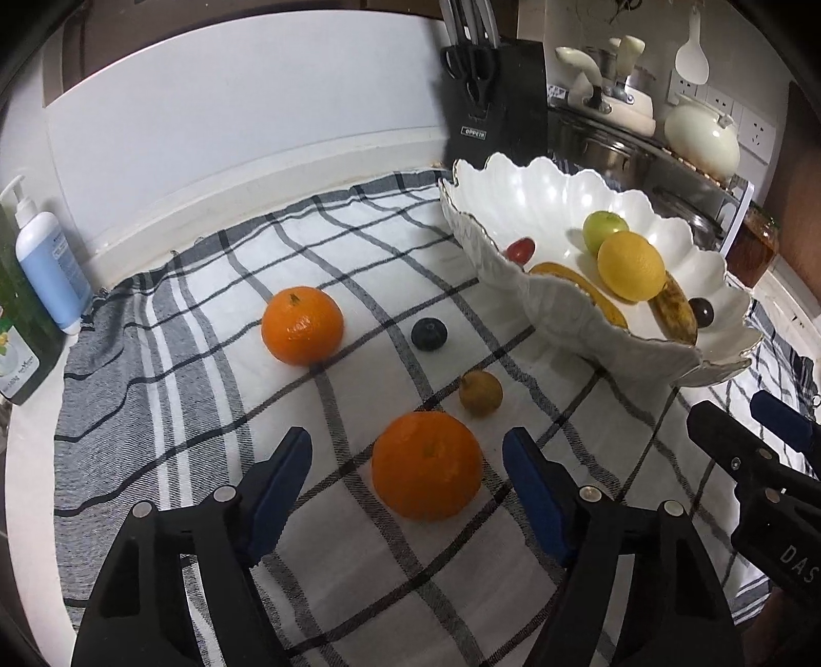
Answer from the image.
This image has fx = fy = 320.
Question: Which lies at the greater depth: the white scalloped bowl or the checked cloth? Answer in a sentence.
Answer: That's the white scalloped bowl.

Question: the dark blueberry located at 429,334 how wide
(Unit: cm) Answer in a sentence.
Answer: I'd say 2.1 centimeters.

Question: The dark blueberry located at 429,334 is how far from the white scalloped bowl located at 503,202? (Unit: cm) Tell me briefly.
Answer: About 17.3 centimeters apart.

